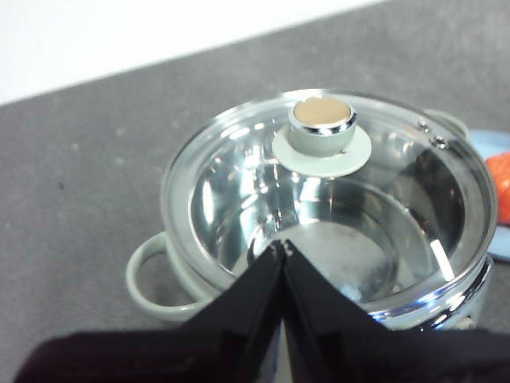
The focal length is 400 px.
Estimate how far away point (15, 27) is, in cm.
62.9
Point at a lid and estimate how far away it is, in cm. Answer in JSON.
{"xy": [384, 198], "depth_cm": 38.4}
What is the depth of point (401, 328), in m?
0.232
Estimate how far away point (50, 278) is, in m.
0.410
